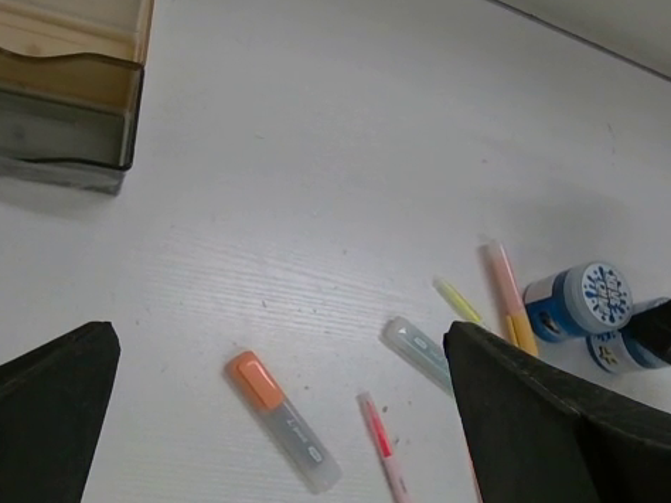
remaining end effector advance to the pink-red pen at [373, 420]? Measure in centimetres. 10.4 centimetres.
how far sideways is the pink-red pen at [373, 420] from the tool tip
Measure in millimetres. Right: 62 millimetres.
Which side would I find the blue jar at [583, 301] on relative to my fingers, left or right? Right.
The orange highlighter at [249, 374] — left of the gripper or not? Yes.
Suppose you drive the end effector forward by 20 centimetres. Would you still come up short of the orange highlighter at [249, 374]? No.
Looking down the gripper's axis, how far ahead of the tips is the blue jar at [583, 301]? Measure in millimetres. 198 millimetres.
